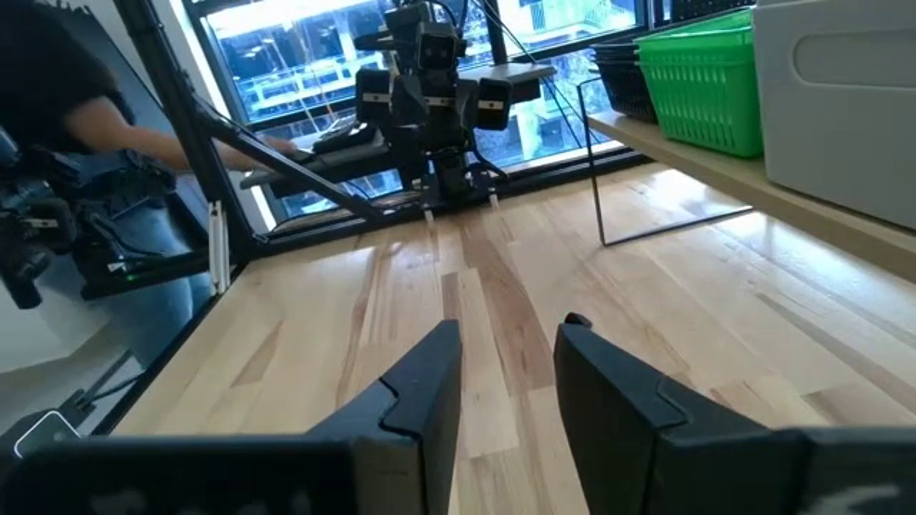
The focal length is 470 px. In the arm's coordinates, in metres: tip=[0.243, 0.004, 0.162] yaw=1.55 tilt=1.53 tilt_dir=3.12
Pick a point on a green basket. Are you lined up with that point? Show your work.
Green basket: pixel (694, 56)
Going straight down, the gripper lands: below the image
Offset right in the image ≈ 0.132 m
Offset up in the image ≈ 0.194 m
Image right, in the arm's axes = (cos(yaw), sin(yaw)) = (cos(1.55), sin(1.55)) = (0.021, 1.000)
Image up, in the arm's axes = (-sin(yaw), cos(yaw)) = (-1.000, 0.021)
Move = offset right × image right + offset up × image up = 0.132 × (0.021, 1.000) + 0.194 × (-1.000, 0.021) = (-0.191, 0.136) m
Goal = tip + move = (0.243, 0.004) + (-0.191, 0.136) = (0.052, 0.140) m
Length of the move = √((-0.191)² + 0.136²) = 0.234 m
Lined up (within 0.02 m)? 0.234 ≥ 0.02, so no
